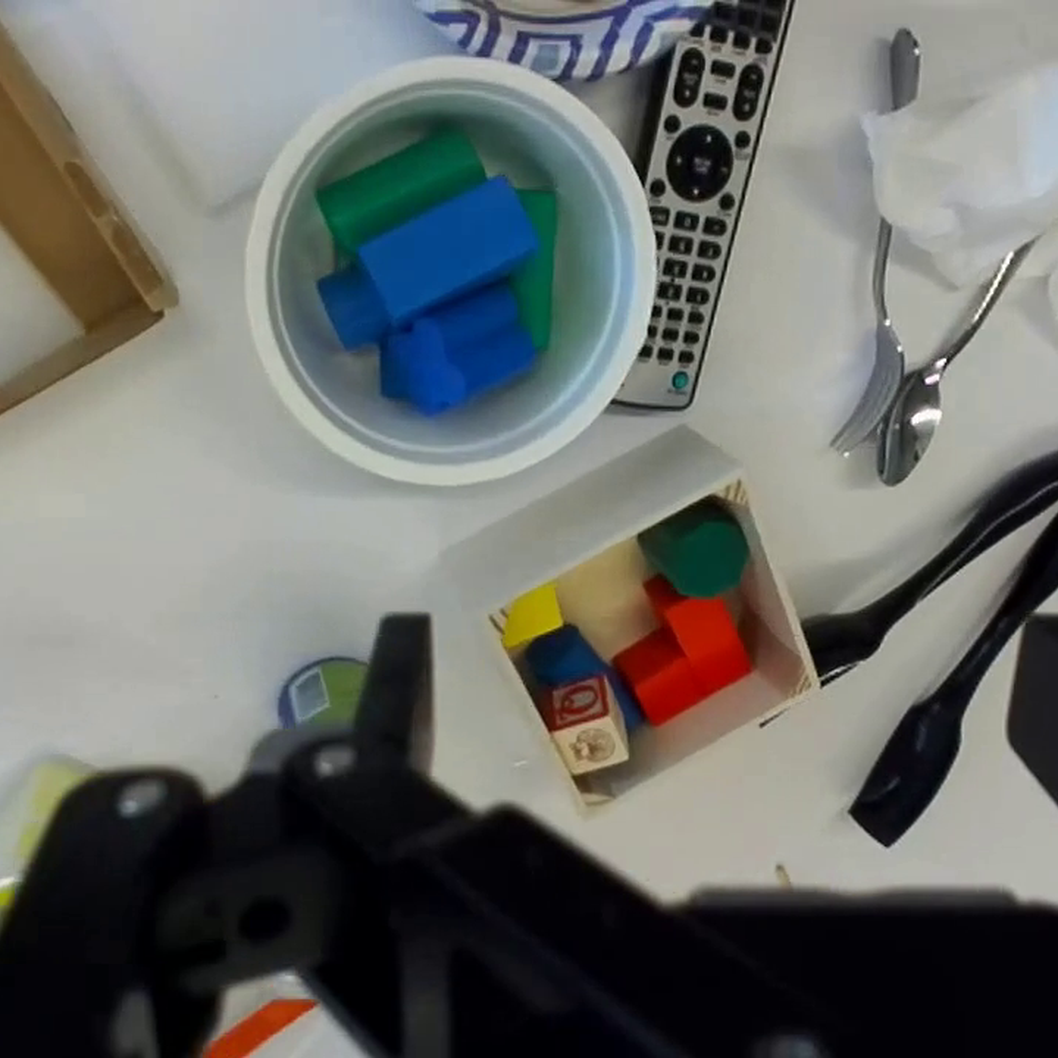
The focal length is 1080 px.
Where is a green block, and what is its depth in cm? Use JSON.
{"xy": [426, 174], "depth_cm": 40.6}
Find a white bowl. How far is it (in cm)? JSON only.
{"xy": [544, 141], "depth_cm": 41.3}
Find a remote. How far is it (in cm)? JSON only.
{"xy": [714, 83], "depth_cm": 44.5}
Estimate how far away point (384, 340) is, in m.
0.45
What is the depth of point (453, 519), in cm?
51.5
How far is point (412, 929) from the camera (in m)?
0.10
